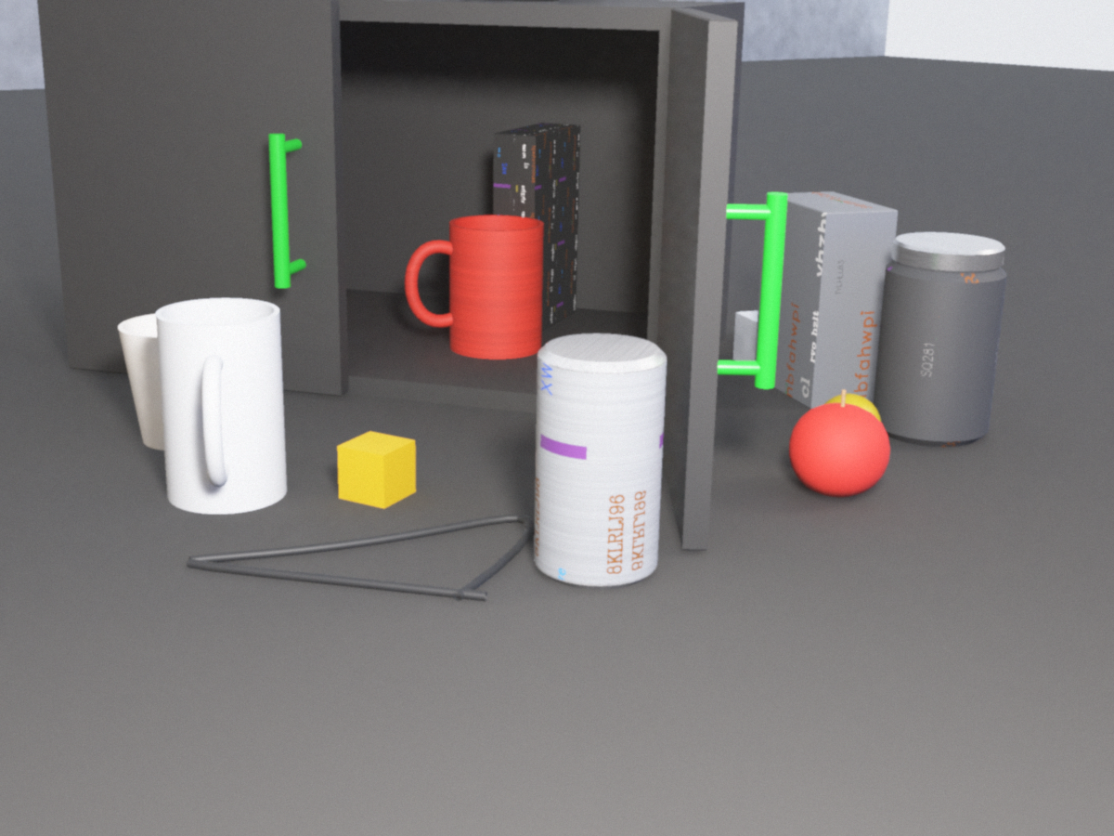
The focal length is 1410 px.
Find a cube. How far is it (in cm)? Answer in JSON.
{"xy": [376, 469], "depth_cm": 82.9}
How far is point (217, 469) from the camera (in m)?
0.779
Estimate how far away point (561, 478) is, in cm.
71.4
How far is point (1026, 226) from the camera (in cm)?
184.8
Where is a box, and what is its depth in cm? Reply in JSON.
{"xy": [545, 197], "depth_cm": 116.1}
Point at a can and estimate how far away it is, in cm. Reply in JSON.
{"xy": [599, 459], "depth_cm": 70.4}
